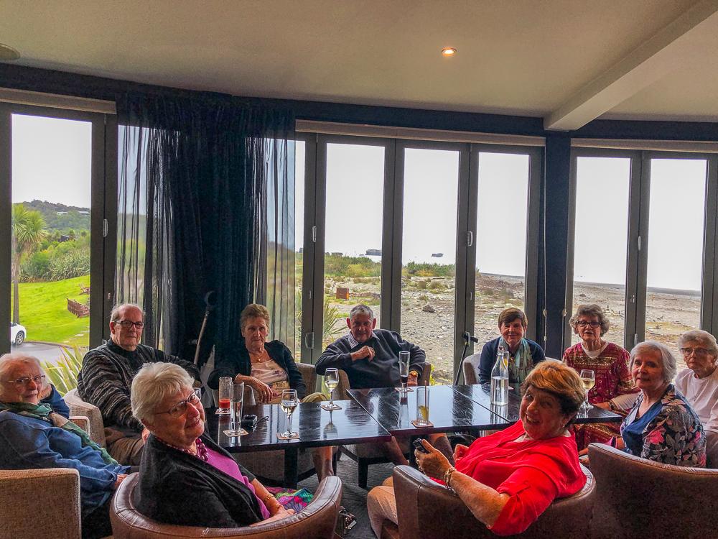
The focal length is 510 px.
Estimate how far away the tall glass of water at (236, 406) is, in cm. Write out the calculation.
Endpoints: (234, 382), (237, 436)
Actual span ≈ 23.8 cm
Apparent span = √((237 − 234)² + (436 − 382)²) = 54 px
Distance from the camera = focal length × actual span ÷ apparent span = 510 × 23.8 ÷ 54 = 224.8 cm
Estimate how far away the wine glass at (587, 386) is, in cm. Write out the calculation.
Endpoints: (587, 369), (589, 409)
Actual span ≈ 19.7 cm
Apparent span = √((589 − 587)² + (409 − 369)²) = 40 px
Distance from the camera = focal length × actual span ÷ apparent span = 510 × 19.7 ÷ 40 = 251.2 cm
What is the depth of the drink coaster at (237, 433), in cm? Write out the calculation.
Endpoints: (224, 434), (248, 432)
Actual span ≈ 10.3 cm
Apparent span = √((248 − 224)² + (434 − 432)²) = 24 px
Distance from the camera = focal length × actual span ÷ apparent span = 510 × 10.3 ÷ 24 = 218.9 cm
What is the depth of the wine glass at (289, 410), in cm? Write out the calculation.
Endpoints: (289, 389), (288, 440)
Actual span ≈ 22.6 cm
Apparent span = √((289 − 288)² + (440 − 389)²) = 51 px
Distance from the camera = focal length × actual span ÷ apparent span = 510 × 22.6 ÷ 51 = 226.0 cm
